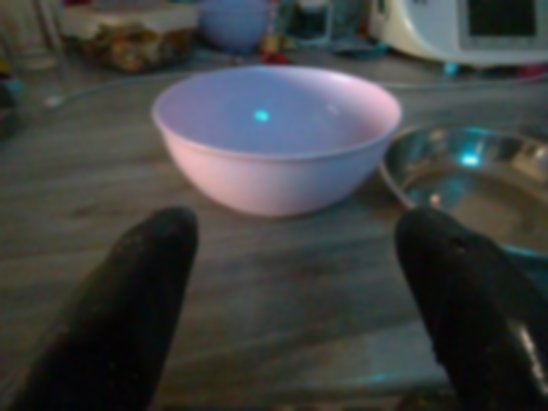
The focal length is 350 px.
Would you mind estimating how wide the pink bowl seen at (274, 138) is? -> approx. 11.3 cm
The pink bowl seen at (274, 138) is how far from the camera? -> approx. 24.9 cm
